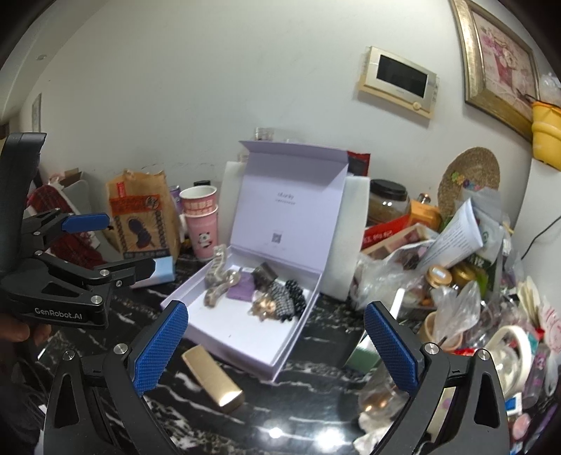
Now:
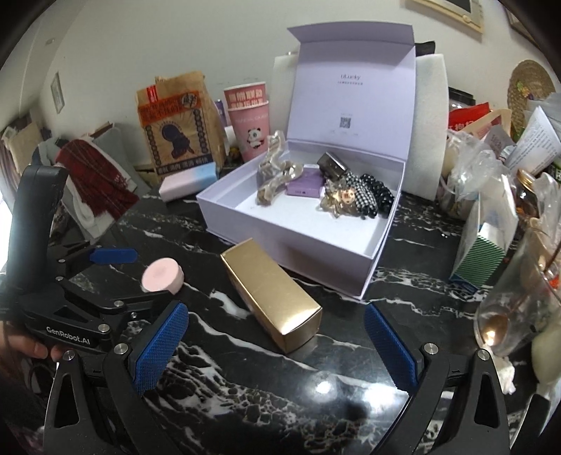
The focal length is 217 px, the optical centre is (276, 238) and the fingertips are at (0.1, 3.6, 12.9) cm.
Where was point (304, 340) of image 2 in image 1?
[235, 406]
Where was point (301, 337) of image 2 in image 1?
[232, 406]
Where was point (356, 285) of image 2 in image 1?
[267, 376]
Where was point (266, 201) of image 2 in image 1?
[211, 305]
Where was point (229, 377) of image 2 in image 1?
[193, 425]
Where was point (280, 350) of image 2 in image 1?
[222, 411]
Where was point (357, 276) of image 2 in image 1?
[266, 372]
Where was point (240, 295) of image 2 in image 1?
[195, 377]
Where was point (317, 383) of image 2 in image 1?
[245, 430]
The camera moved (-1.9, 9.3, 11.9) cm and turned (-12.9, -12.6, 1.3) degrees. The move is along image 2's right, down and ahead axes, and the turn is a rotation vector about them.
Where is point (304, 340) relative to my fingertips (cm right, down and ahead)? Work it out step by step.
Same point in image 1: (235, 406)
Lens distortion: too large to triangulate
Depth by eye ≈ 16.7 cm
Right of the camera ≈ 2.4 cm
Down from the camera ≈ 8.6 cm
From the fingertips = (right, down, depth) − fingertips = (2.4, 8.6, 16.7) − (0.1, 3.6, 12.9) = (2.3, 5.0, 3.8) cm
Would closing now pinch that exact spot? no
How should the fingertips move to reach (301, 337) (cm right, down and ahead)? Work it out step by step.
Same point in image 1: (232, 406)
Lens distortion: too large to triangulate
Depth by eye ≈ 15.7 cm
Right of the camera ≈ 1.9 cm
Down from the camera ≈ 7.8 cm
From the fingertips = (right, down, depth) − fingertips = (1.9, 7.8, 15.7) − (0.1, 3.6, 12.9) = (1.8, 4.2, 2.8) cm
Would closing now pinch that exact spot? no
